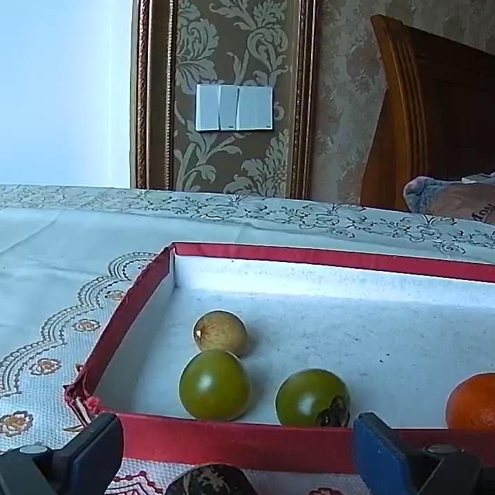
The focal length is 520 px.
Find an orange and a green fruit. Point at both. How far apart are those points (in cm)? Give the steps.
Orange: at (491, 401), depth ≈ 21.3 cm
Green fruit: at (215, 388), depth ≈ 23.2 cm
Difference across the image ≈ 12.6 cm
Depth difference = 23.2 - 21.3 = 1.9 cm
Distance = √(difference across the image² + depth difference²) = √(12.6² + 1.9²) = 12.7 cm
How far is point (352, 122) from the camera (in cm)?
122.8
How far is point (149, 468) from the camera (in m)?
0.215
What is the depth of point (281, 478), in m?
0.214
